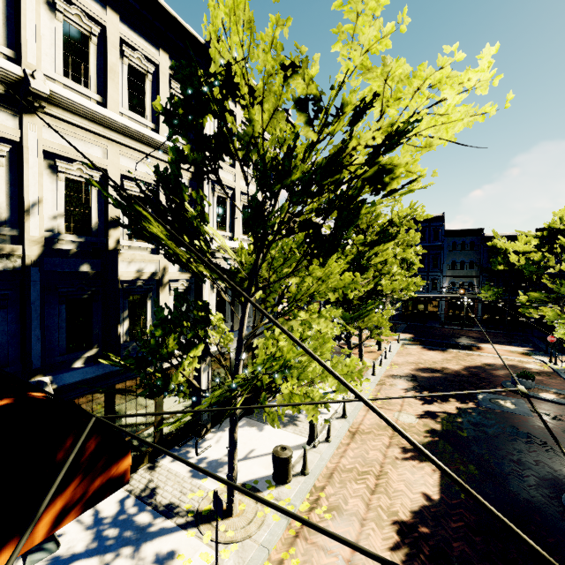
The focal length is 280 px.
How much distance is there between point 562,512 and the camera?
7684 millimetres

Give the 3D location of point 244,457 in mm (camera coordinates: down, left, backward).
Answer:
(5903, 1294, -9516)

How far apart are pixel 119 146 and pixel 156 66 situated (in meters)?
3.31

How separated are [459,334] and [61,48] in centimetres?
3599

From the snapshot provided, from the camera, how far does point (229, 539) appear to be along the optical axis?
259 inches

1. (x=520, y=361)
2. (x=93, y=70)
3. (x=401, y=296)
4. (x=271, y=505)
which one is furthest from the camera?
(x=520, y=361)

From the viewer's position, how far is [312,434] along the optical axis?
33.4 feet

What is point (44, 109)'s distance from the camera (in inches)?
251

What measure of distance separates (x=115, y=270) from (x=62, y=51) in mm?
5390

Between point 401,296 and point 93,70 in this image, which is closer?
point 93,70

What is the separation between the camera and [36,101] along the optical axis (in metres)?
6.12

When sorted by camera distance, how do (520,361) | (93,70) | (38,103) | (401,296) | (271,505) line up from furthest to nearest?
(520,361) > (401,296) > (93,70) > (38,103) > (271,505)

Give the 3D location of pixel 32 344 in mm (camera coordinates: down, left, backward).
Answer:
(1403, 5641, -6367)

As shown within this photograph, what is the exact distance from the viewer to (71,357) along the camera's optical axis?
7.13 m

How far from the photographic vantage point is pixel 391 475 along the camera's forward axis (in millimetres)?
8992

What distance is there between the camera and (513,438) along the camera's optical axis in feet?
36.6

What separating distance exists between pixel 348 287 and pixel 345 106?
399 cm

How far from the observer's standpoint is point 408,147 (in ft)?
18.2

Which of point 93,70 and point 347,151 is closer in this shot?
point 347,151

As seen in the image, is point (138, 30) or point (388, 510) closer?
point (388, 510)

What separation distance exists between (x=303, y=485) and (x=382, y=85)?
9950 millimetres

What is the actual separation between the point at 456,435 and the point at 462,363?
11080 millimetres

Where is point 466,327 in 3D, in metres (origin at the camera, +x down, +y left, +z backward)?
(5.40, -22.30, -34.22)
